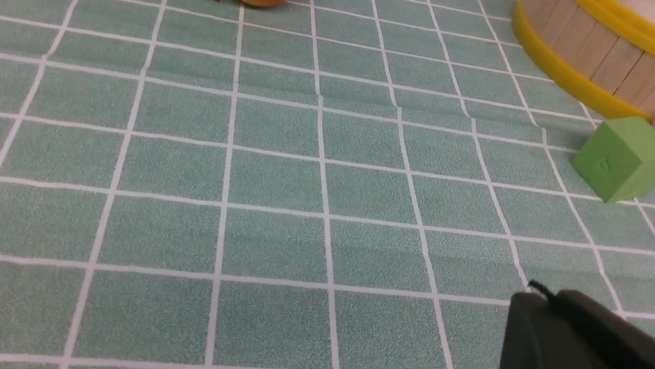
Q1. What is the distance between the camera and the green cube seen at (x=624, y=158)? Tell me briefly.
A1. Its depth is about 30.3 centimetres.

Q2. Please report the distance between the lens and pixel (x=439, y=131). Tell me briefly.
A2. That's 32.0 centimetres.

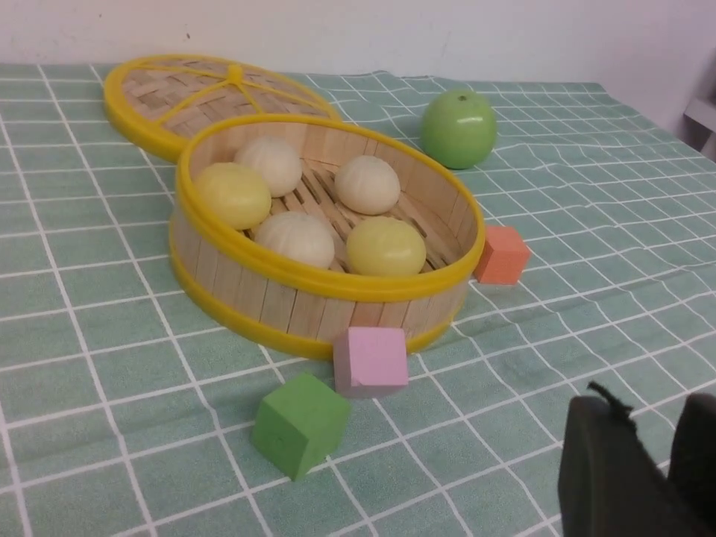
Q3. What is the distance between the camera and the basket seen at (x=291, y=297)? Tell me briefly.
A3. Its depth is about 38.4 centimetres.

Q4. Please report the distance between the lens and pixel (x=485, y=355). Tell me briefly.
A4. That's 45.4 centimetres.

